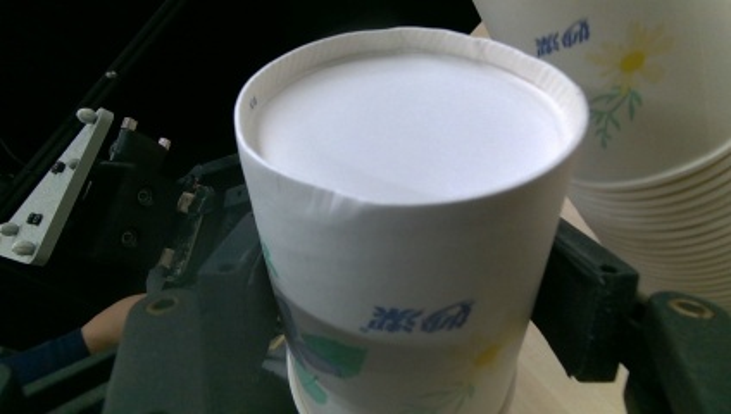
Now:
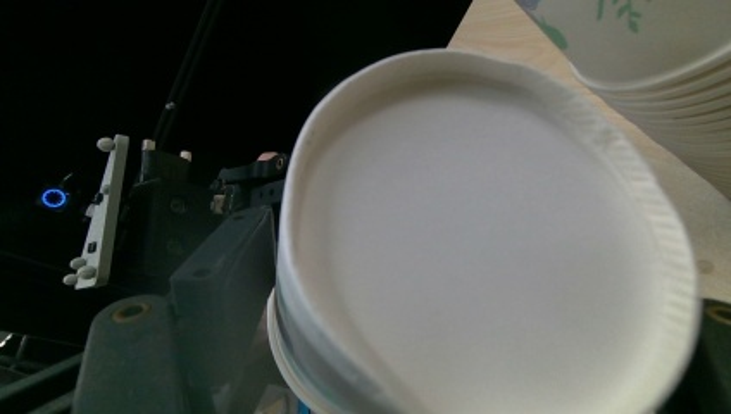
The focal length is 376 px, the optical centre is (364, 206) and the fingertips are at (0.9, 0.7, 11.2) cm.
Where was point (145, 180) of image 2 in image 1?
[115, 160]
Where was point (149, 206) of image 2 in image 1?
[115, 191]
